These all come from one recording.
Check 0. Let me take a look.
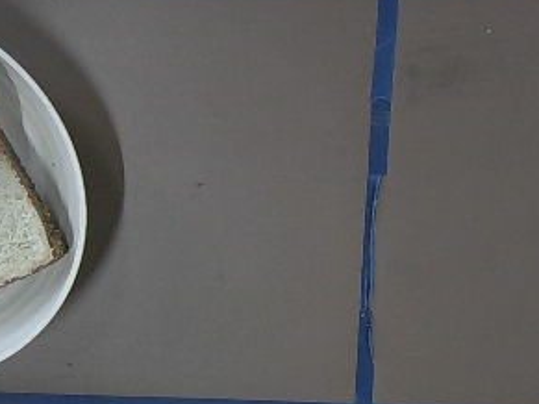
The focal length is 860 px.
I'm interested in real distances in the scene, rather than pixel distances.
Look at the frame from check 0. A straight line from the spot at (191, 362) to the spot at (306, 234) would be 0.099 meters long.
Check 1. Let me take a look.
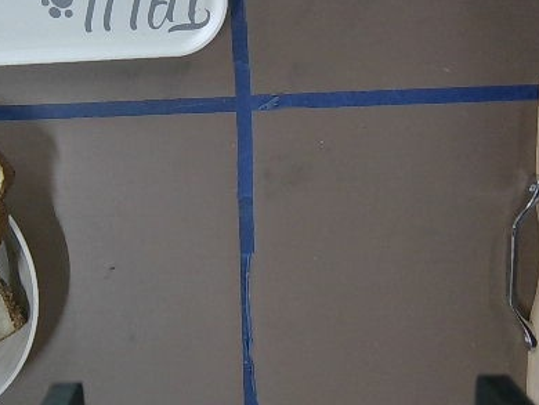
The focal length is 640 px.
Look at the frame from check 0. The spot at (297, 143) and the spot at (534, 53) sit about 0.127 meters from each other.
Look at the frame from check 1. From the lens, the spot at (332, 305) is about 0.448 meters away.
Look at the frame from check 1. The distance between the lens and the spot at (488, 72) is 0.413 meters.
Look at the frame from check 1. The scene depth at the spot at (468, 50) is 0.409 meters.
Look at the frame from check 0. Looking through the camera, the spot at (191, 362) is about 0.480 meters away.
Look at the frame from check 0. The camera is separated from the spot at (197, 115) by 0.443 meters.
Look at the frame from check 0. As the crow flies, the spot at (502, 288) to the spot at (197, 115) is 0.187 meters.
